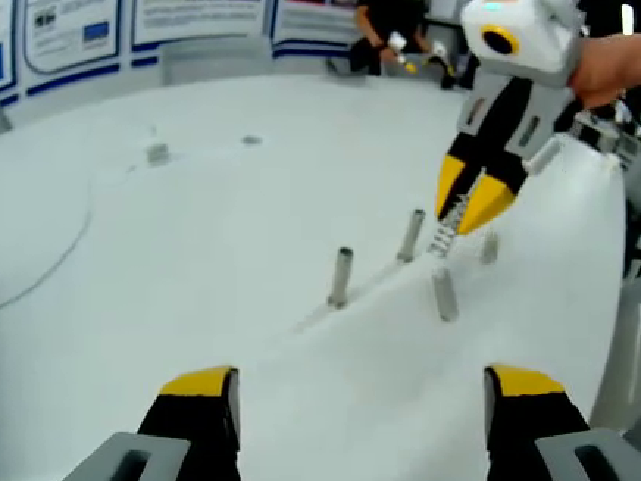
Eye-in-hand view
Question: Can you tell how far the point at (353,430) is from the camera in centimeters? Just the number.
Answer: 17.8

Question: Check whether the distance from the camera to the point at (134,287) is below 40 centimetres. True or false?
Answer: True

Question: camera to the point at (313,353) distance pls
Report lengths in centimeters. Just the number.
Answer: 22.4

